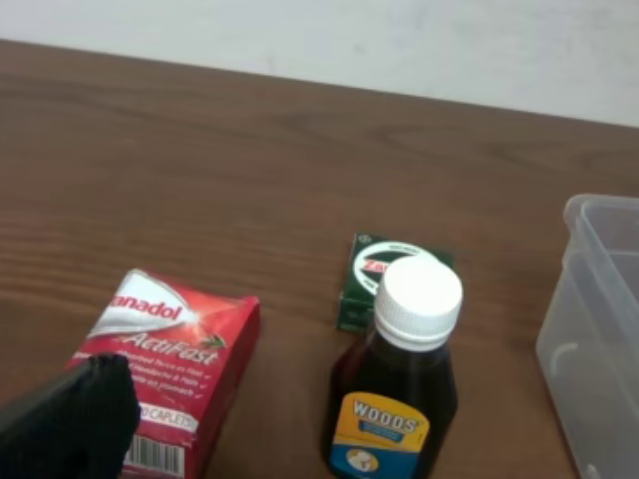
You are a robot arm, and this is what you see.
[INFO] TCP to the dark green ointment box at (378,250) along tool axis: 22.0 cm
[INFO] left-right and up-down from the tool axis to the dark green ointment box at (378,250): left: 0.9 cm / down: 11.8 cm
